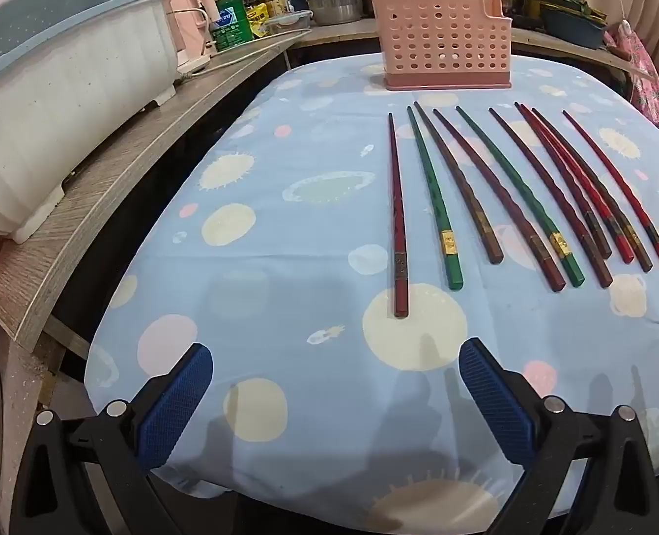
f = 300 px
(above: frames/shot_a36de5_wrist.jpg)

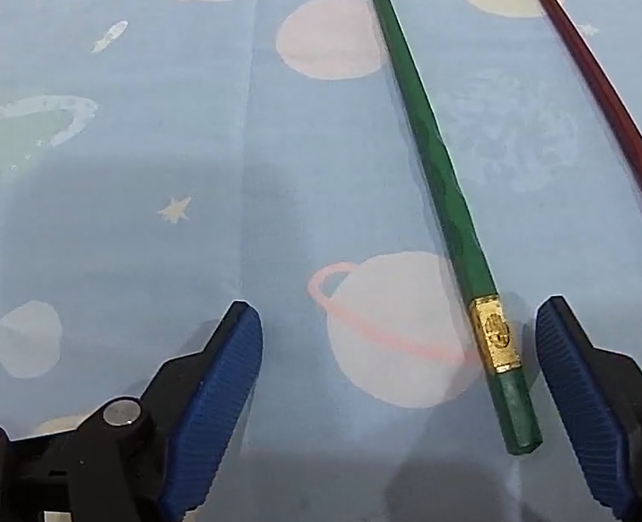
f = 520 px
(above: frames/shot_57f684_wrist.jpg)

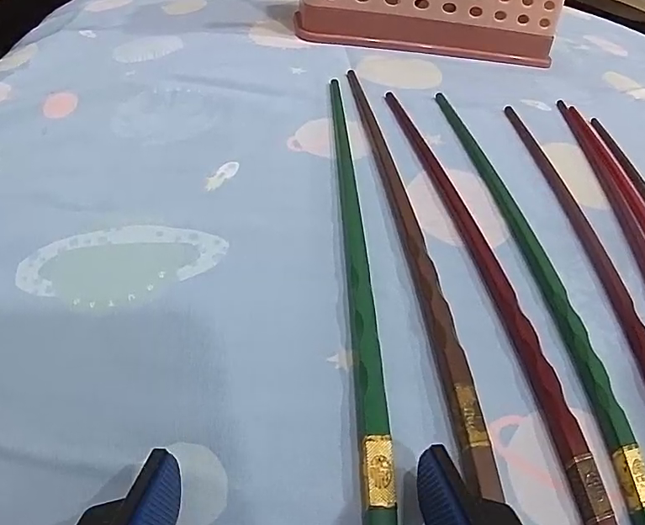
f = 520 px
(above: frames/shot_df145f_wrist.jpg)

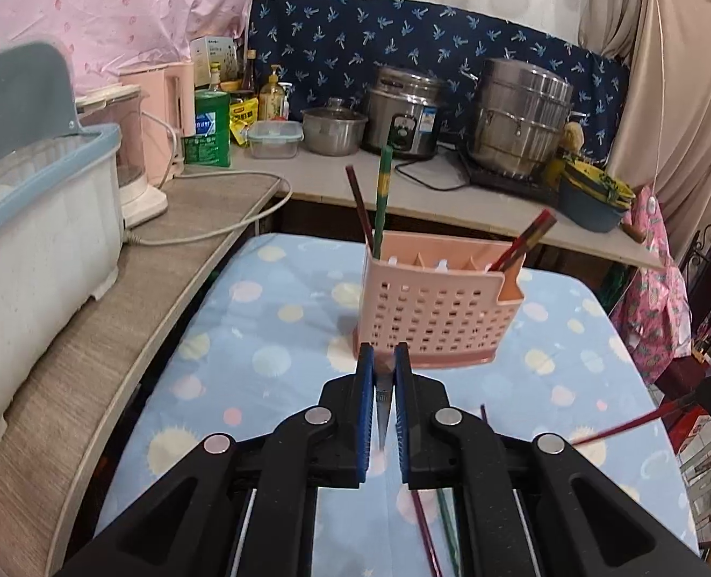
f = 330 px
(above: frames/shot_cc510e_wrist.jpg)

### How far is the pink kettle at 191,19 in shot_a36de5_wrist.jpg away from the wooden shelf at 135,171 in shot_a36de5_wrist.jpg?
22.6 in

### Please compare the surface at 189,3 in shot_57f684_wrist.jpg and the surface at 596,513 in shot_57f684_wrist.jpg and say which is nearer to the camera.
The surface at 596,513 in shot_57f684_wrist.jpg

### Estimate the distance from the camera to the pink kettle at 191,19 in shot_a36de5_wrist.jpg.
18.7 in

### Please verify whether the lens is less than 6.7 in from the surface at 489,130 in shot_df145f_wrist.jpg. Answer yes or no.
No

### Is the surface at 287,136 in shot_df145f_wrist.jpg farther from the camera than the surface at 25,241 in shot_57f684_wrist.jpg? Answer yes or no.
Yes

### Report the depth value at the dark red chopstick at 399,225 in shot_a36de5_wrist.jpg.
7.5 in

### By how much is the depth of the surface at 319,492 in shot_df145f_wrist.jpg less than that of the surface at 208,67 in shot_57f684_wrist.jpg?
2.3 in

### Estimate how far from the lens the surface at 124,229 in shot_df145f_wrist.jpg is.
7.0 in

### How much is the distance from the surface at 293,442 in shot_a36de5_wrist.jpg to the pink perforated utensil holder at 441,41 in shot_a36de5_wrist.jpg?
16.6 in

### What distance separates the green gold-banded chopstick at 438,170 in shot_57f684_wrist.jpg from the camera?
5.7 in

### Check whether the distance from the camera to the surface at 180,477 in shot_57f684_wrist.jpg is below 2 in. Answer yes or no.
No

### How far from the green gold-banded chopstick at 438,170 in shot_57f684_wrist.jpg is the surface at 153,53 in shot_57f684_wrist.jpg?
4.6 in

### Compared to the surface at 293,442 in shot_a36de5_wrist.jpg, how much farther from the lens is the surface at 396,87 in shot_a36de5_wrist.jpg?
8.5 in

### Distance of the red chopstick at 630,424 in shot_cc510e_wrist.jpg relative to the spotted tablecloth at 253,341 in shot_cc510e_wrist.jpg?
20.4 in

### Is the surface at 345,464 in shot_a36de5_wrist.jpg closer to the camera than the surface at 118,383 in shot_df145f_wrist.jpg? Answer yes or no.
Yes

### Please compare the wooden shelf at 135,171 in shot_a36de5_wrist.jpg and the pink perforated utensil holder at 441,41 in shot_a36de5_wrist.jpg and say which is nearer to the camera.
The wooden shelf

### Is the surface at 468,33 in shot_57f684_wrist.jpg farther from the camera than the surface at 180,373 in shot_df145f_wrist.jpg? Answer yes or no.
Yes

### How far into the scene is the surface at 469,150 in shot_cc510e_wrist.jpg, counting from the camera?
33.6 in

